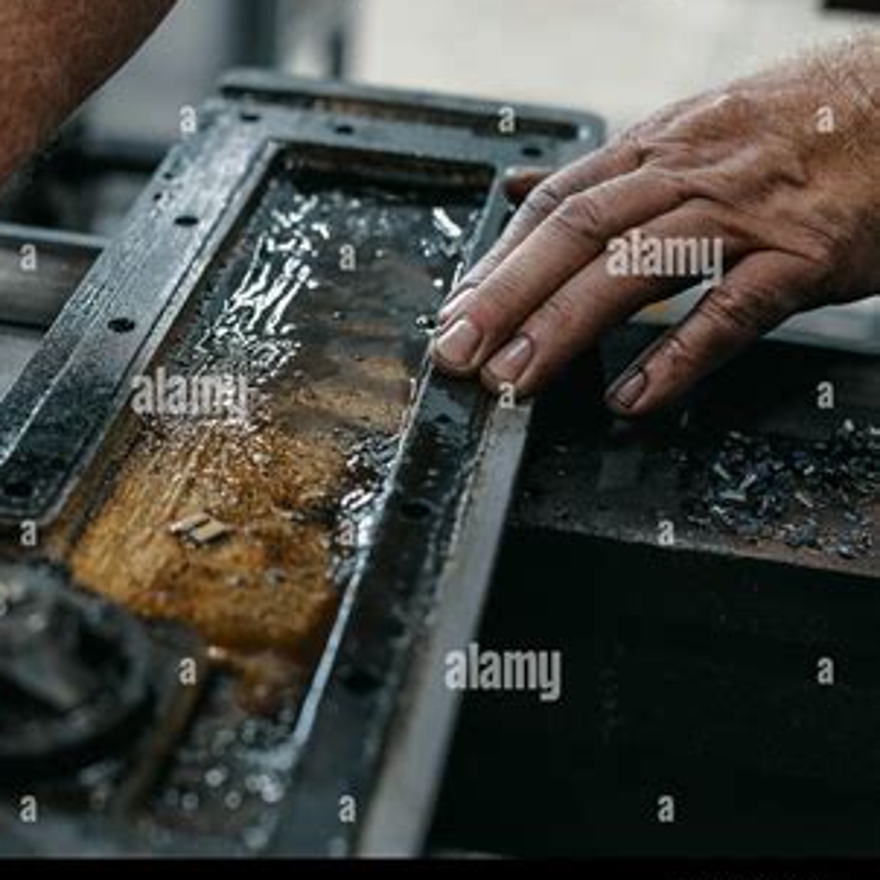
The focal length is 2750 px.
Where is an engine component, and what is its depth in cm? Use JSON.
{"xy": [13, 668], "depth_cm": 85.3}
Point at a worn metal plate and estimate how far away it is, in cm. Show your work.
Location: (406, 490)
Endpoints: (278, 846), (289, 83)
Apparent span = sqrt((289 - 278)**2 + (846 - 83)**2) = 763 px
Physical span ~ 27.6 cm
Depth = focal length * physical span / apparent span = 2750 * 27.6 / 763 = 99.5 cm
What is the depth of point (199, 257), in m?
1.129
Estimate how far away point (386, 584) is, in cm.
92.8
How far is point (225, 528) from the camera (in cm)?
97.8
